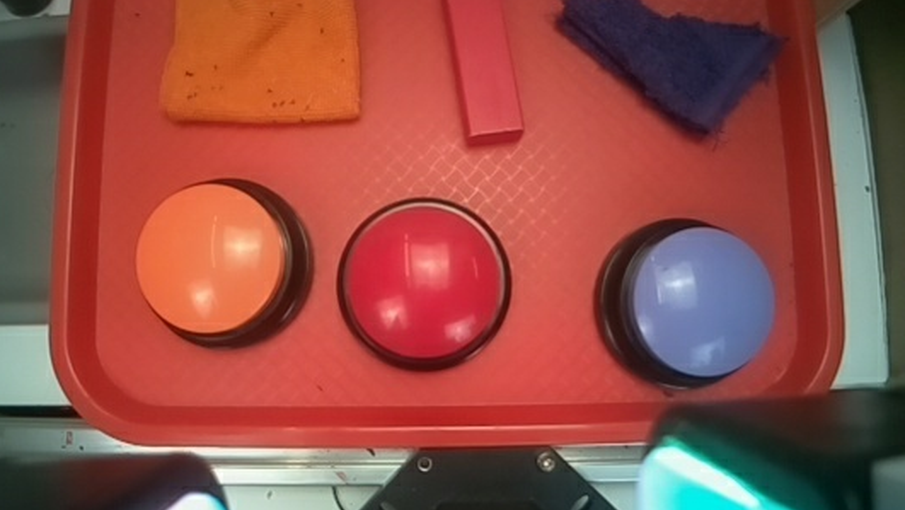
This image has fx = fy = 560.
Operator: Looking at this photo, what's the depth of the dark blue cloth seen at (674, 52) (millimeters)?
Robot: 283mm
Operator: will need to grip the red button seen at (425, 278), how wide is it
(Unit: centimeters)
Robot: 7.8cm
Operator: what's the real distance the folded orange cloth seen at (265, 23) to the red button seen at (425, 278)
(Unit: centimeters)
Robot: 16.0cm
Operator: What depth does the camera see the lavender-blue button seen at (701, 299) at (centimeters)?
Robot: 25.8cm
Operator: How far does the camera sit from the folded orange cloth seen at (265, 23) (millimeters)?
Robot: 285mm
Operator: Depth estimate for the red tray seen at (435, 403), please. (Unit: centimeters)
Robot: 28.4cm
